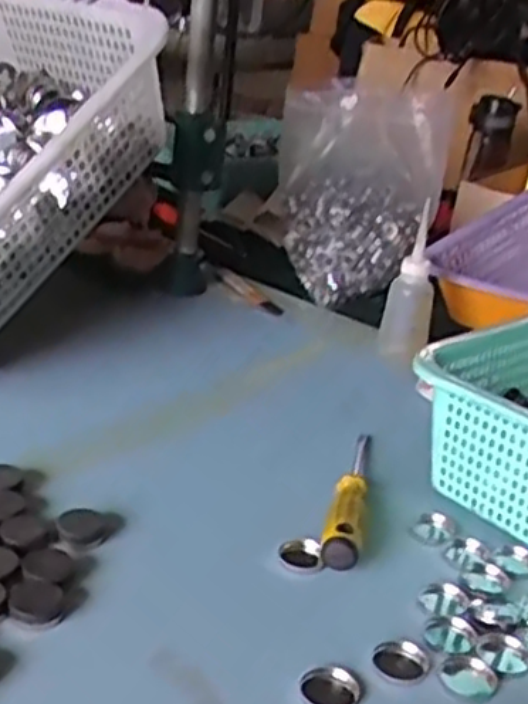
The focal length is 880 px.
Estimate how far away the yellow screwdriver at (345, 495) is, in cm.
68.5
